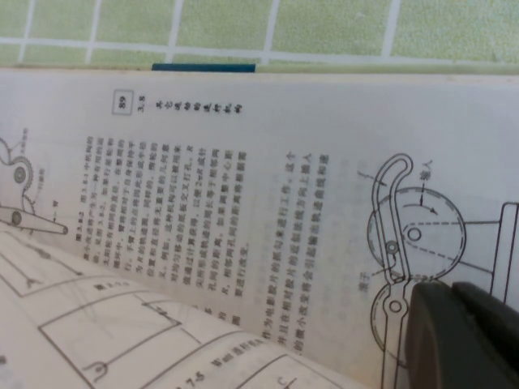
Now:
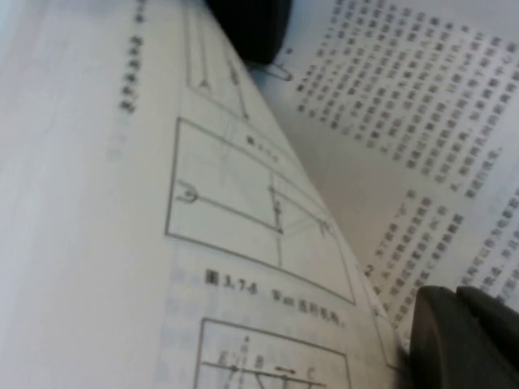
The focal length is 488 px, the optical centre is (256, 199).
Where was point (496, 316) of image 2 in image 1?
on the gripper
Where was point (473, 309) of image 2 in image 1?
on the gripper
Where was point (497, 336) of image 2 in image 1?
on the gripper
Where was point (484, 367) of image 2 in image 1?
on the gripper
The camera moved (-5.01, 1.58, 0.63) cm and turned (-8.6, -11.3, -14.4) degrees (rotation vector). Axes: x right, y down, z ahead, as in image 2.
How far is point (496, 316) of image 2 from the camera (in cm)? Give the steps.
Match in image 1: it moves with the camera, so can't triangulate
Depth by eye ≈ 9.4 cm
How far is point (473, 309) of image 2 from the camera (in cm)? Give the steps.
Match in image 1: it moves with the camera, so can't triangulate
Depth by eye ≈ 9.7 cm
